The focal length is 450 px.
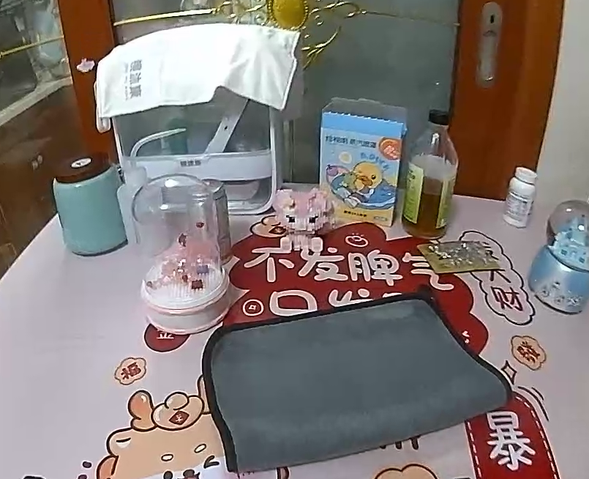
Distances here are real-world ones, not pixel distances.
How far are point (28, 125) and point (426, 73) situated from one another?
0.82m

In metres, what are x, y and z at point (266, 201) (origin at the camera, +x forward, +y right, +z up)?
(0.728, -0.044, 0.061)

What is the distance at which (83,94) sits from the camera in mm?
747

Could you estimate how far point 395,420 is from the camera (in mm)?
384

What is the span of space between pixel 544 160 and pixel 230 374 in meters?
0.74

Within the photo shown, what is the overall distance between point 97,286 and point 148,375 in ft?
0.64

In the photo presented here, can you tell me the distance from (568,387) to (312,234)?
15.86 inches

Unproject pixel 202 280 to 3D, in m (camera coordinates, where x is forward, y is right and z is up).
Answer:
(0.511, -0.106, -0.047)

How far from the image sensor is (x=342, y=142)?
0.67 metres

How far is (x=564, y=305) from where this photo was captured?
0.54m

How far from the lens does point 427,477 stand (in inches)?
13.94

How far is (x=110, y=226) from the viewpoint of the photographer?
0.63 meters

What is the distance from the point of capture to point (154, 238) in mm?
463

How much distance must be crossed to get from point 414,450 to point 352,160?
1.425ft

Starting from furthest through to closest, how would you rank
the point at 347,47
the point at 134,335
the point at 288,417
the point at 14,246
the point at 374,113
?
the point at 14,246 > the point at 347,47 > the point at 374,113 > the point at 134,335 > the point at 288,417

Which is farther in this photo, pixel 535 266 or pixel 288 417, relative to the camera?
pixel 535 266

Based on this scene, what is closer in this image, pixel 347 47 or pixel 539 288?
pixel 539 288

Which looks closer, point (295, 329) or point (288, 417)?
point (288, 417)

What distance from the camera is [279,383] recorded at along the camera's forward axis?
1.417 feet

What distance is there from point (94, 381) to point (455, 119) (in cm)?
73.9

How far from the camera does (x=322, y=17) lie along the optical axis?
71.9 centimetres

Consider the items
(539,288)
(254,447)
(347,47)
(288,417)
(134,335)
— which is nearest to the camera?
(254,447)

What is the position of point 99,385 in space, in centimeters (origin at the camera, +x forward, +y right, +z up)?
(43.3, -21.0, -15.1)
